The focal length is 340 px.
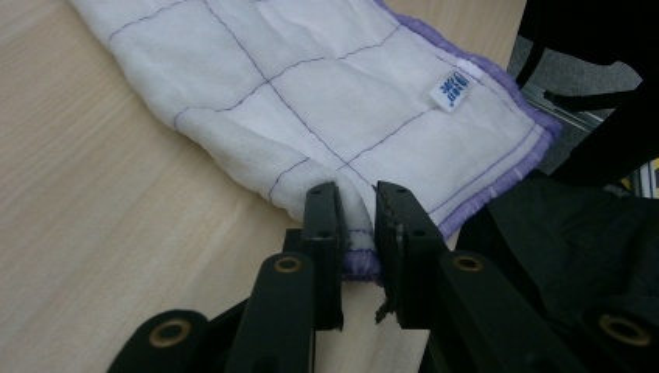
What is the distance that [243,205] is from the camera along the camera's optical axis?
0.392ft

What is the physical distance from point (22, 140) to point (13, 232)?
1.30 inches

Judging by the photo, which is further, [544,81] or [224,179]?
[544,81]

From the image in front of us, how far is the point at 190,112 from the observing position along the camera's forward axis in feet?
0.343

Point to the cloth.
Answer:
[311,86]

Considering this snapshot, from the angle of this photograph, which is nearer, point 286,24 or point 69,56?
point 69,56

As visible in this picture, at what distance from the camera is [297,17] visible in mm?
163

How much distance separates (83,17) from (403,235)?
0.156 metres

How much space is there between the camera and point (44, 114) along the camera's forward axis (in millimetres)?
118

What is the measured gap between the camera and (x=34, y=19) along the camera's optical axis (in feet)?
0.442

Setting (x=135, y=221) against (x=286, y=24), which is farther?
(x=286, y=24)

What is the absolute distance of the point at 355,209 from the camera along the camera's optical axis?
0.097 m

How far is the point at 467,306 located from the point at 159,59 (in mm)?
122

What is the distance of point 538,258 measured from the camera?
0.819 ft

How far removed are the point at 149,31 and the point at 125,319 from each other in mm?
101

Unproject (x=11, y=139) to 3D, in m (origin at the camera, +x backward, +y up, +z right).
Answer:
(-0.112, 0.016, -0.106)

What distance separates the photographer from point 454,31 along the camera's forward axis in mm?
192

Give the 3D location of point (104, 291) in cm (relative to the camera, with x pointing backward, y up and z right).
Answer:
(-9.9, -3.1, -6.6)
